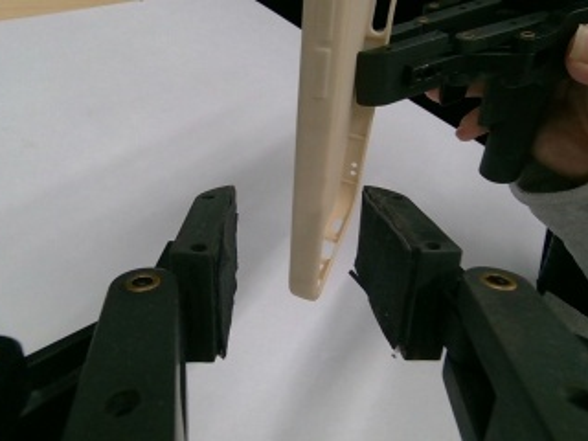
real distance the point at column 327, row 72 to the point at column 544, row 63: 11.9 cm
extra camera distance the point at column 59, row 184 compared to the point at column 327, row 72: 13.3 cm
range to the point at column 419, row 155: 44.5 cm
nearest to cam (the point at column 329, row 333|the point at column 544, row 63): the point at column 544, row 63
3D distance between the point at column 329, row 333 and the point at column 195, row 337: 17.8 cm
